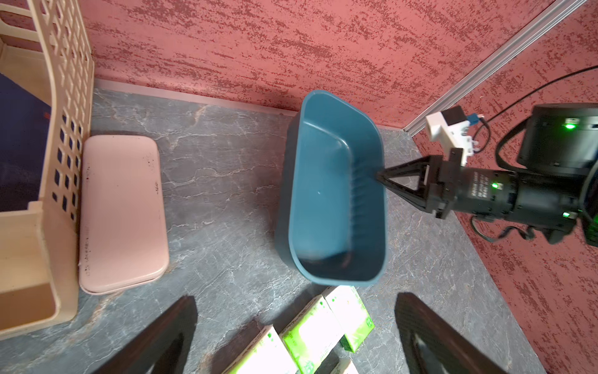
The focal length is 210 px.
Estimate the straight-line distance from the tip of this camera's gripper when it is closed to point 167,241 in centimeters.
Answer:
19.3

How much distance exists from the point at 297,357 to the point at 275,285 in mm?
79

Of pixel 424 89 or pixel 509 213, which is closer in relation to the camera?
pixel 509 213

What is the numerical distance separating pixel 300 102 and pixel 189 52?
0.25 meters

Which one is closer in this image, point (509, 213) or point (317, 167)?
point (509, 213)

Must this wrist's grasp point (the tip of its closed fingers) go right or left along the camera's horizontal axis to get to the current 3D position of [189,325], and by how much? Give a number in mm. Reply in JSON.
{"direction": "left", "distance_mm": 46}

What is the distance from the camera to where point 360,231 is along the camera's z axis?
34.0cm

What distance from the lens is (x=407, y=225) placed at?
496mm

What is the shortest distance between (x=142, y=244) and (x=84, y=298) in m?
0.06

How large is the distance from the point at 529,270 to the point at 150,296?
85.1 cm

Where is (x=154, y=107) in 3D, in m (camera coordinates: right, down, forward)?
(-0.219, -0.113, 0.324)

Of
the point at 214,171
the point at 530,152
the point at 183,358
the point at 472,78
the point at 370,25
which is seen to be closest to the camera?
the point at 183,358

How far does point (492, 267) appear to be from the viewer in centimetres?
62.0

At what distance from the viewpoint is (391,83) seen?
21.76 inches

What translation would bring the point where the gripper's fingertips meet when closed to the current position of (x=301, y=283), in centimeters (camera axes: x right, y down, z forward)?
(0.7, 8.4, 21.3)

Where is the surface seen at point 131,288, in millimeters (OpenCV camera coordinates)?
(-172, 100, 219)

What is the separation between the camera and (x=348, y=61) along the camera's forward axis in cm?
44.8

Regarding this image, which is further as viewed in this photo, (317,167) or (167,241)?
(317,167)

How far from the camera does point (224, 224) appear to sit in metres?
0.29

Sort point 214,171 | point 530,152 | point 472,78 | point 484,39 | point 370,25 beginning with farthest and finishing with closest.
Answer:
point 472,78
point 484,39
point 370,25
point 214,171
point 530,152

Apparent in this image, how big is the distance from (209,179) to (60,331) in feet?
0.65

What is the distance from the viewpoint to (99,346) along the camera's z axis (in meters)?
0.19

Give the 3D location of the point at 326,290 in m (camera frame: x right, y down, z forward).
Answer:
(0.044, 0.145, 0.312)

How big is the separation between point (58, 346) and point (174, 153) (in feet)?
0.71

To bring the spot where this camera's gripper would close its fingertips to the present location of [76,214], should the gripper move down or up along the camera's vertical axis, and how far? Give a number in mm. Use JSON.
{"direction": "up", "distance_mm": 24}

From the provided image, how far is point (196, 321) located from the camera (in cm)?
9.7

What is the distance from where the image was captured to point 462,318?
44.5cm
